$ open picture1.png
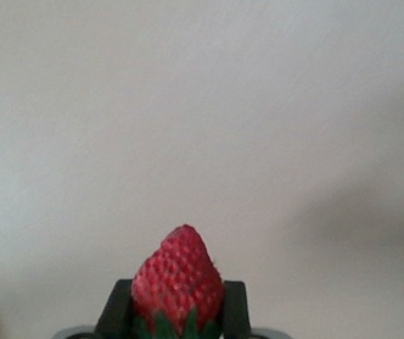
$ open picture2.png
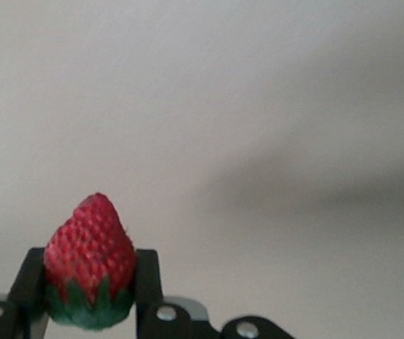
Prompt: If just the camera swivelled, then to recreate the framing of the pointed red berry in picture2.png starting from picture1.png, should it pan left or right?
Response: right

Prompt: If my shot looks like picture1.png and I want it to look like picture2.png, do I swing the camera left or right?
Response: right

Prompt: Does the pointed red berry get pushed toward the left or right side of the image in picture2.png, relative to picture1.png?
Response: left

